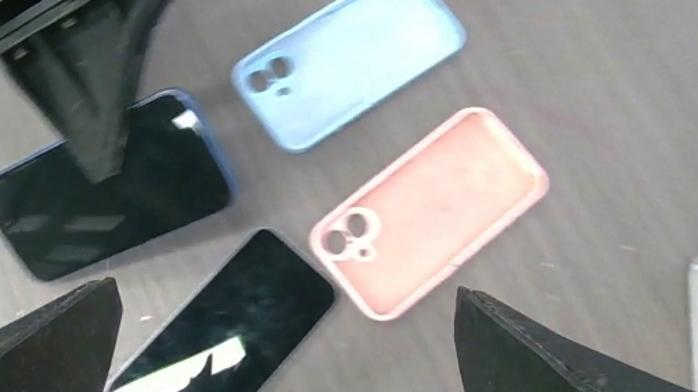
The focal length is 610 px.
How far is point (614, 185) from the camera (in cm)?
41.2
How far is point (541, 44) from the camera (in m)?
0.43
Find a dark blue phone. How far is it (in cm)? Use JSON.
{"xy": [70, 221], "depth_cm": 34.5}
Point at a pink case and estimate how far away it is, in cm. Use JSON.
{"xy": [463, 185], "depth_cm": 40.4}
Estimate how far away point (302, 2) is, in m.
0.43
